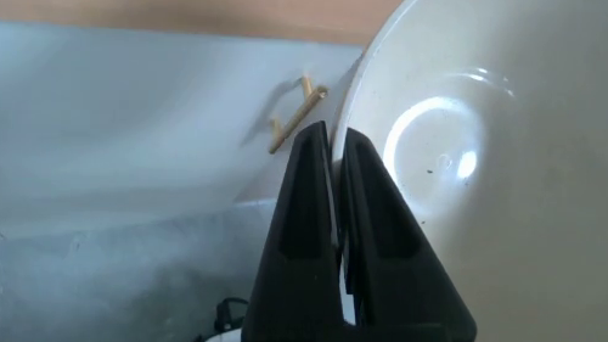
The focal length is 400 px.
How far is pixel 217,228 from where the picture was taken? 991 mm.
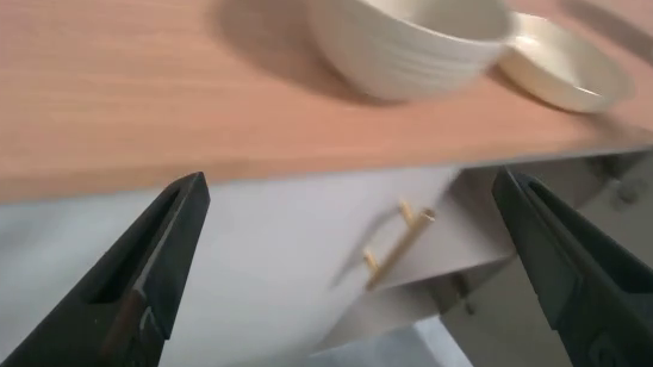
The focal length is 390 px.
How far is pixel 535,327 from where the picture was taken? 769 mm.
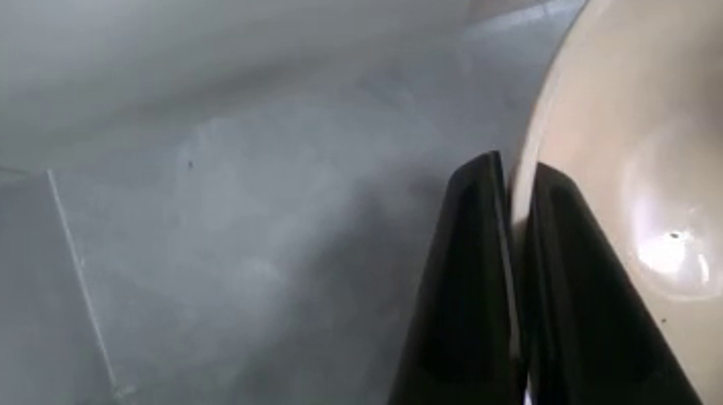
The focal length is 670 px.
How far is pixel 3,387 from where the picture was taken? 573 mm.
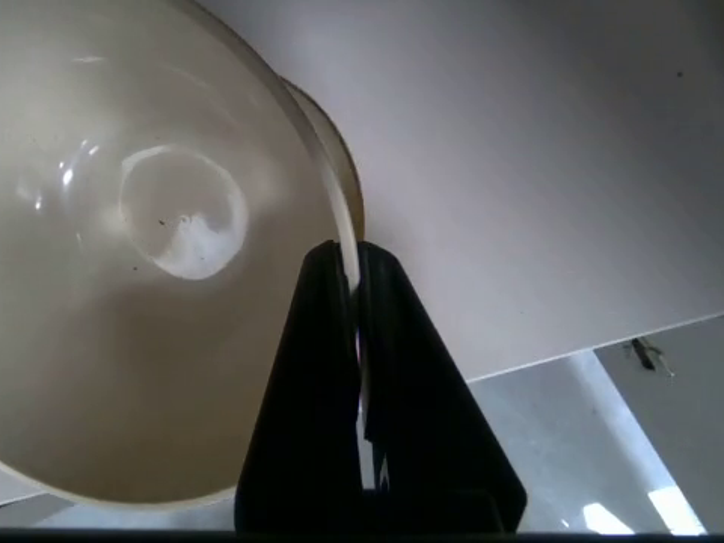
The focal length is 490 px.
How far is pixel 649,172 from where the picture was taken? 215 mm.
